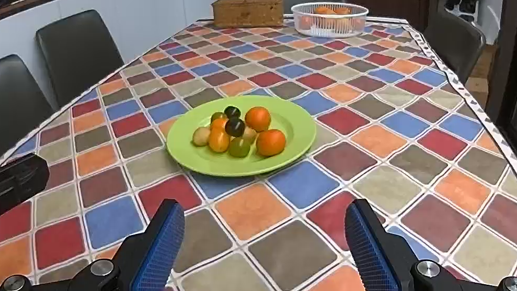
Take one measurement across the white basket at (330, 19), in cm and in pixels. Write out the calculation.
Physical span ≈ 23.9 cm
Edge pixels: (293, 19), (366, 19)
Span in pixels = 366 - 293 = 73 px
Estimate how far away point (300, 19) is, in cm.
102.0
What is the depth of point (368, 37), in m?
0.966
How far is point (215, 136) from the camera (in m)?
0.446
